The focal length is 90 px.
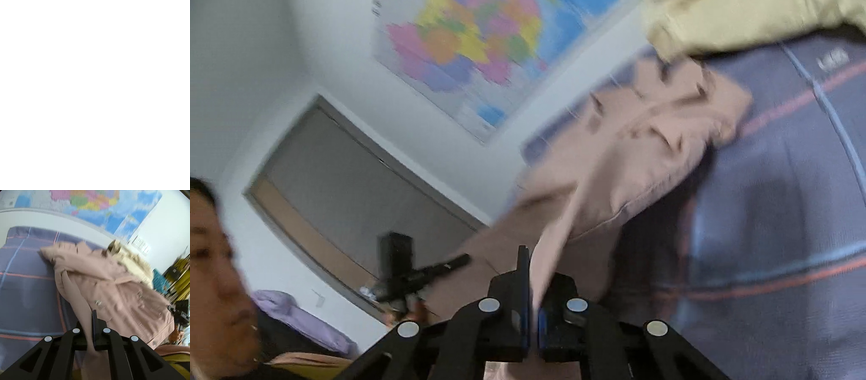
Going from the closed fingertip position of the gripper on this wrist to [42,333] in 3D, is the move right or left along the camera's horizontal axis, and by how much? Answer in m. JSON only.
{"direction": "left", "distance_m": 0.083}

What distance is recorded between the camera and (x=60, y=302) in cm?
18.3

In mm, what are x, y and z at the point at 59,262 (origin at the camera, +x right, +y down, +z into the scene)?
(-94, -61, 226)

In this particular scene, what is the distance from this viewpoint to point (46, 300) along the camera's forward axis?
167mm

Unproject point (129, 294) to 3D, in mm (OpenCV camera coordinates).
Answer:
(117, 30, 295)

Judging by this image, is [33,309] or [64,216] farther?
[64,216]

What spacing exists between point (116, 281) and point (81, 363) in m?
0.280

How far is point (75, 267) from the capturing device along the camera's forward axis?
0.805 feet

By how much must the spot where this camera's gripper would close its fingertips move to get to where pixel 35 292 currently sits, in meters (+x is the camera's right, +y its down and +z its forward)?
(-0.122, -0.027, 0.037)

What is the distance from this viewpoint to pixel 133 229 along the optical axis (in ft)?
1.607

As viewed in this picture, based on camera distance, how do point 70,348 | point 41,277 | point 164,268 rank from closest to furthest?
point 70,348 < point 41,277 < point 164,268

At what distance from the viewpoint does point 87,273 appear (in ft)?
0.890

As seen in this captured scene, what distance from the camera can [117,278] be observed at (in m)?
0.339

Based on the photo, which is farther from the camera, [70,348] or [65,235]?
[65,235]

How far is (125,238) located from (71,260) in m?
0.466

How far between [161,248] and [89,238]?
0.746m

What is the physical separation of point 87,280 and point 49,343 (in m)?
0.223

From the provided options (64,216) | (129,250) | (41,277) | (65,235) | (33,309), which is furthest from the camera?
(129,250)

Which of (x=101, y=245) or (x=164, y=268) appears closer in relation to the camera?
(x=101, y=245)

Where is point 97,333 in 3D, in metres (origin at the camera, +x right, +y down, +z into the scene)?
(0.003, 0.048, 0.081)

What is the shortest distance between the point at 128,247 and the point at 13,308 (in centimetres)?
70.8

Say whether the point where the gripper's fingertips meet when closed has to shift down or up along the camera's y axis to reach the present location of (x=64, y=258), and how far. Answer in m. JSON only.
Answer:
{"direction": "up", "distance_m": 0.120}

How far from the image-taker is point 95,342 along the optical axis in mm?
71

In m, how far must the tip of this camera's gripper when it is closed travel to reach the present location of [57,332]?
0.073

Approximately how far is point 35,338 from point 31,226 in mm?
492

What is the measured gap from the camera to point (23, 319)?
0.374 feet

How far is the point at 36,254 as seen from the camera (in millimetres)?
248
